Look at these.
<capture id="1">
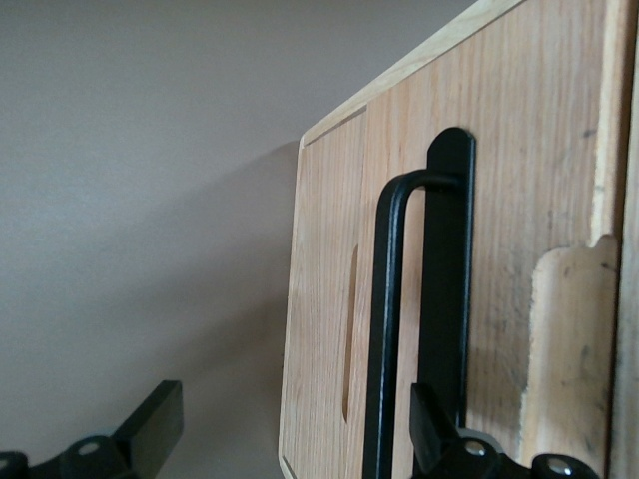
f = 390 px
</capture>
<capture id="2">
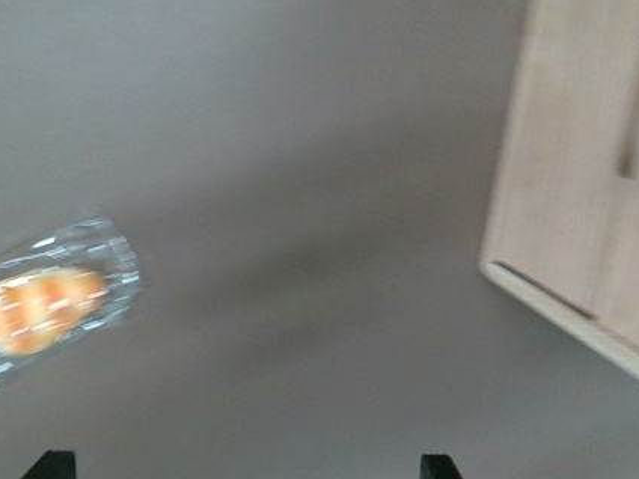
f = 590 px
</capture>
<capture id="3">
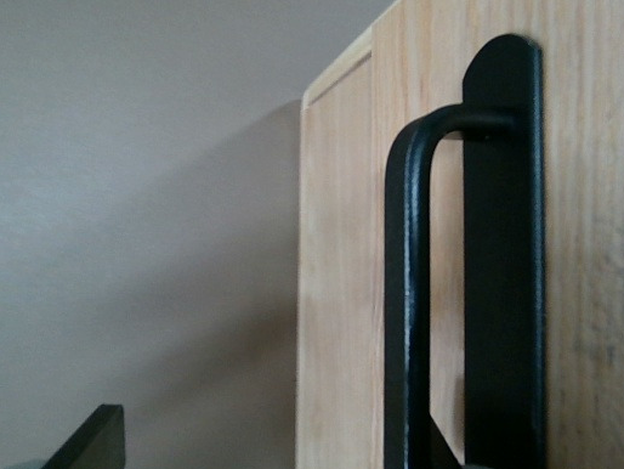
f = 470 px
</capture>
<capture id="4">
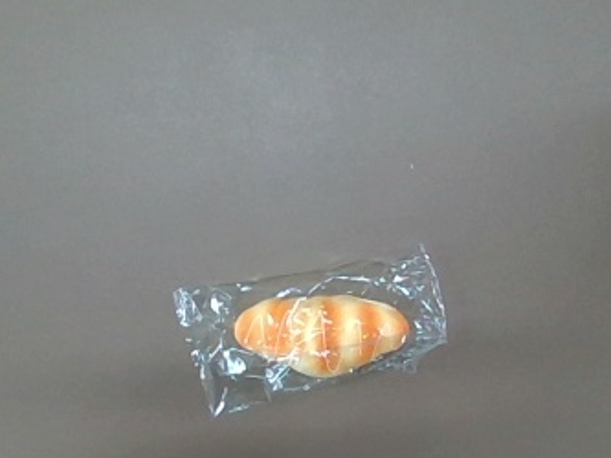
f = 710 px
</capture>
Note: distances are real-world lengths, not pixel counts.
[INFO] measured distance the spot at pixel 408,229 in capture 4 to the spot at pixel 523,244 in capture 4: 9 cm.
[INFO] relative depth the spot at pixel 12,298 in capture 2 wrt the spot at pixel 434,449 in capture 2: -11 cm.
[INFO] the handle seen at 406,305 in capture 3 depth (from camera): 11 cm.
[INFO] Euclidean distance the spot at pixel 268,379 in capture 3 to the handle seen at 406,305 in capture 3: 27 cm.
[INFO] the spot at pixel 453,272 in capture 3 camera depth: 15 cm.
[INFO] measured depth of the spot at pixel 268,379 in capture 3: 36 cm.
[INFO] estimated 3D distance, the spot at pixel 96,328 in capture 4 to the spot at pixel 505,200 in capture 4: 33 cm.
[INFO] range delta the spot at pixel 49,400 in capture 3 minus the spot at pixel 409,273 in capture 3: 20 cm.
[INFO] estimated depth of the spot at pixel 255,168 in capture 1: 38 cm.
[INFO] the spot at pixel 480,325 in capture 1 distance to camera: 15 cm.
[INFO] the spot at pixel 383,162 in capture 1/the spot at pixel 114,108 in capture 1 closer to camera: The spot at pixel 383,162 in capture 1.
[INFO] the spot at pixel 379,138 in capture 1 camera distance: 23 cm.
